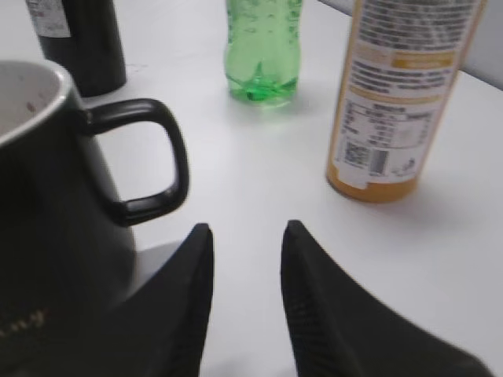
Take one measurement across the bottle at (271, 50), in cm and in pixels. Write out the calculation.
Actual size: about 5.5 cm
Edges: (226, 49), (299, 51)
Apparent size = sqrt((299 - 226)^2 + (51 - 49)^2) = 73 px
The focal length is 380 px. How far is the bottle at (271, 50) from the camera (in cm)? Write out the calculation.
Depth = focal length * actual size / apparent size = 380 * 5.5 / 73 = 28.6 cm
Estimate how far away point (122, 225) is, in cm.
15.8
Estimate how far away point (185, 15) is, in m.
0.504
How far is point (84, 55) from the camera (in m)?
0.301
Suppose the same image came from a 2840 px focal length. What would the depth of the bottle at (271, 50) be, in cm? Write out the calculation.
Depth = focal length * actual size / apparent size = 2840 * 5.5 / 73 = 214.0 cm
